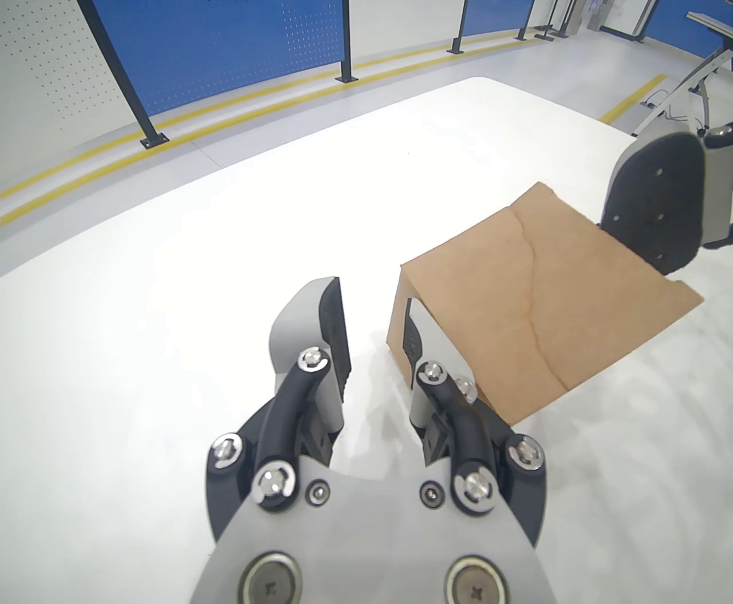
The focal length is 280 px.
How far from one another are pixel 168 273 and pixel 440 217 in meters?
0.270

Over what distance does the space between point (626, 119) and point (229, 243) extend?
3199mm

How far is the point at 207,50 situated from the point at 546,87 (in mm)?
2679

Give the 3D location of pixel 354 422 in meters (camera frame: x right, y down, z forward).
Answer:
(-0.012, 0.078, 0.177)

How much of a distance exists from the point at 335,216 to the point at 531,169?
26.5 centimetres

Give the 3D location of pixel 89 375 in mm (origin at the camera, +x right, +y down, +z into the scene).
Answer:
(-207, 53, 187)

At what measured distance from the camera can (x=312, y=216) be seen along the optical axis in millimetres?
288

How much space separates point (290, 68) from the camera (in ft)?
6.091

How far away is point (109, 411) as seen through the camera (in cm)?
17.4

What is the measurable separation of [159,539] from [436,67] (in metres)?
3.330

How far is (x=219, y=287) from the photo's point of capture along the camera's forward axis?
234 mm

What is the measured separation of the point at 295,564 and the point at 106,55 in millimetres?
2174

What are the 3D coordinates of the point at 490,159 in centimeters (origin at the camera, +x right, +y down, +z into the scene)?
(15.4, -19.0, 35.8)

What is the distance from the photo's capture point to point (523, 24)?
9.999 feet

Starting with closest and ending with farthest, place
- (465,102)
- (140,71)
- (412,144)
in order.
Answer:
(412,144) < (465,102) < (140,71)

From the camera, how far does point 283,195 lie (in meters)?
0.305

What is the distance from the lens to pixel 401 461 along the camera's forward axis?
16.5 centimetres

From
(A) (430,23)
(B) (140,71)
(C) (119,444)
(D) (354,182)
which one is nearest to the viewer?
(C) (119,444)

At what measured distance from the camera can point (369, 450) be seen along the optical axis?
0.168 metres

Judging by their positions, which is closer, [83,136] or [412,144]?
[412,144]

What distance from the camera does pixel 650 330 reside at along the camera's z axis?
94 millimetres

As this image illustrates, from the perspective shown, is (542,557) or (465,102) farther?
(465,102)

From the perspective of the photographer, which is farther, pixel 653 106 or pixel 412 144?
pixel 653 106
